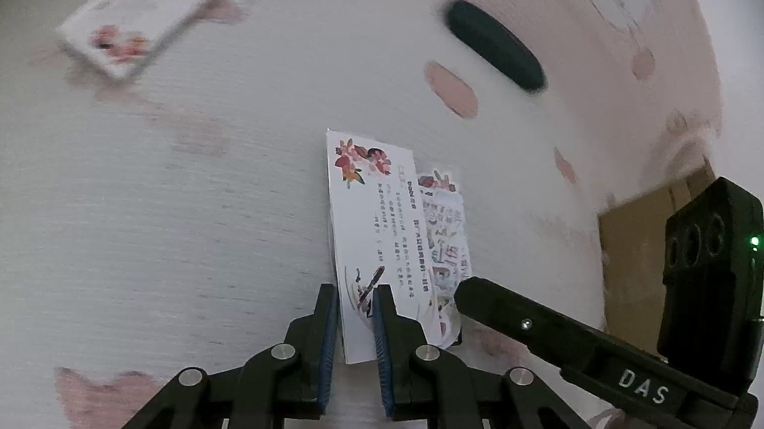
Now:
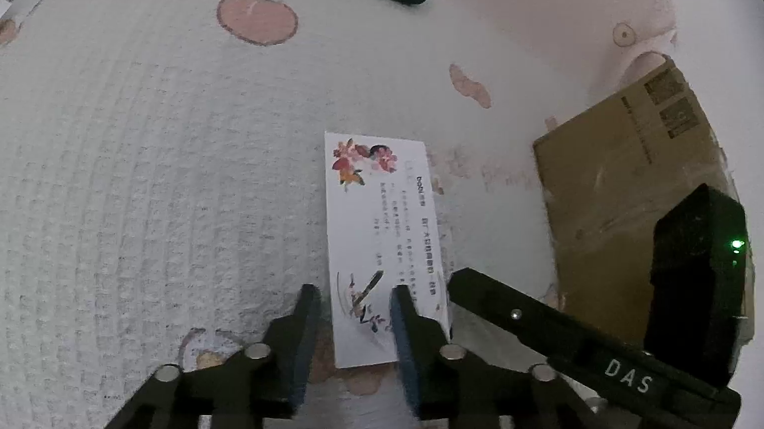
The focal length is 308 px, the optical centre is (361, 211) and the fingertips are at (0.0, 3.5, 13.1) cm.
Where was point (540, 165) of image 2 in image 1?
[601, 232]
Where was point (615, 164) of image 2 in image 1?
[657, 236]
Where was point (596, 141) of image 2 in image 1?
[646, 219]
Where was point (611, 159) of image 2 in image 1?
[654, 232]
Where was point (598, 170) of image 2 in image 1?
[643, 241]
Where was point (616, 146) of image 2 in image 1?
[658, 223]
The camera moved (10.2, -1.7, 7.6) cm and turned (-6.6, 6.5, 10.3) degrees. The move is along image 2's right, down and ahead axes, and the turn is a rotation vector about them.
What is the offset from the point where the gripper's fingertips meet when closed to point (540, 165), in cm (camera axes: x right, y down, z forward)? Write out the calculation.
In image 1: (601, 232)
Lens distortion: too large to triangulate
Depth ~ 29.0 cm
Right of the camera ~ 19.4 cm
Down from the camera ~ -5.0 cm
From the fingertips = (right, down, depth) - fingertips = (19.4, -5.0, 29.0) - (0.0, 3.5, 13.1) = (19.4, -8.5, 15.9) cm
If I closed now, would that point be between the fingertips? no
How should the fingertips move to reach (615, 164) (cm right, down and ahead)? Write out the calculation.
In image 1: (657, 236)
Lens distortion: too large to triangulate
Depth ~ 20.5 cm
Right of the camera ~ 23.0 cm
Down from the camera ~ -4.3 cm
From the fingertips = (right, down, depth) - fingertips = (23.0, -4.3, 20.5) - (0.0, 3.5, 13.1) = (23.0, -7.8, 7.4) cm
If I closed now, would that point be between the fingertips? no
